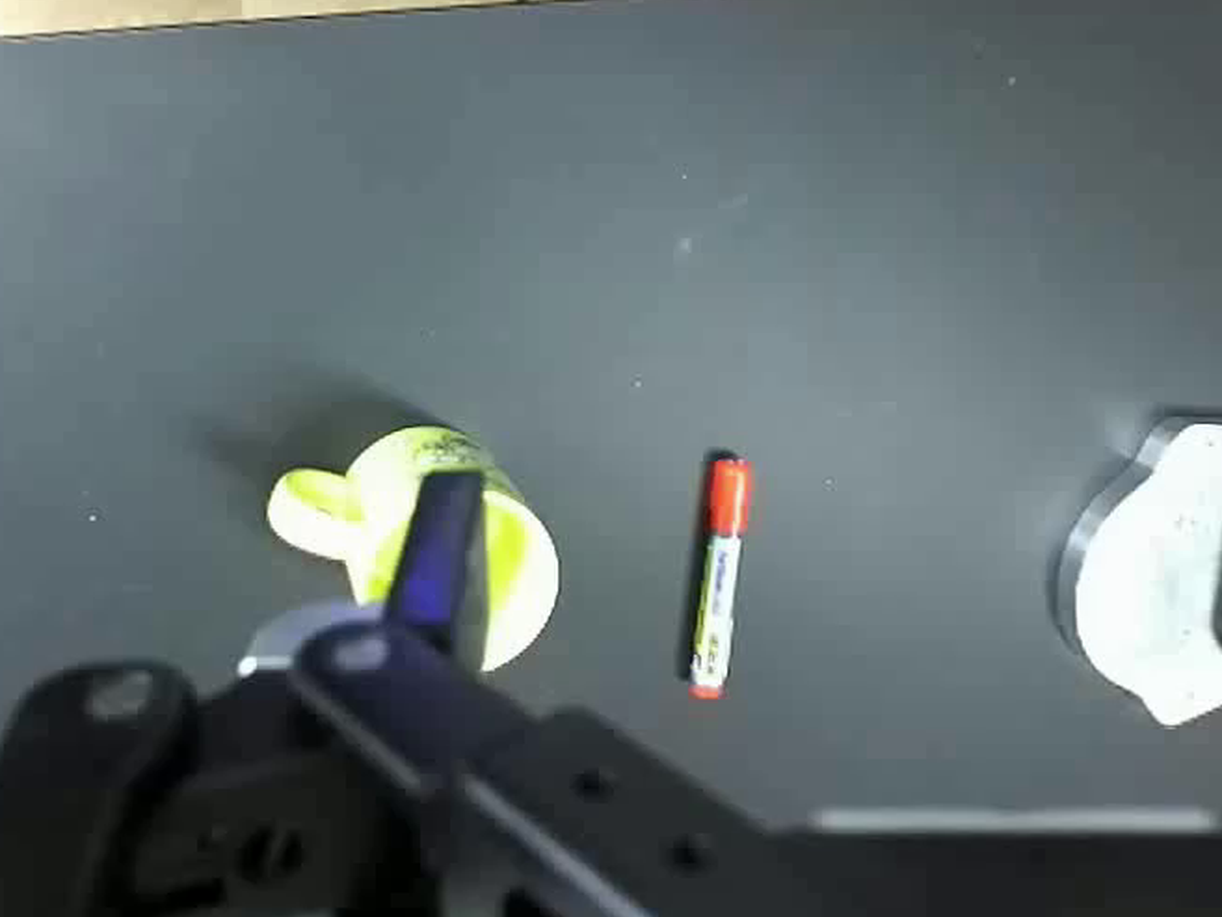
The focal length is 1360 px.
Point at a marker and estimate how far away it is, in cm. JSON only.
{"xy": [726, 475], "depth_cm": 69.9}
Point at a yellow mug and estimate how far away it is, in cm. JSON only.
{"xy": [339, 512], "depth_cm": 58.8}
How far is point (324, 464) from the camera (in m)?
0.649
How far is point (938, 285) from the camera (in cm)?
72.2
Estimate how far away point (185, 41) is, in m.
0.585
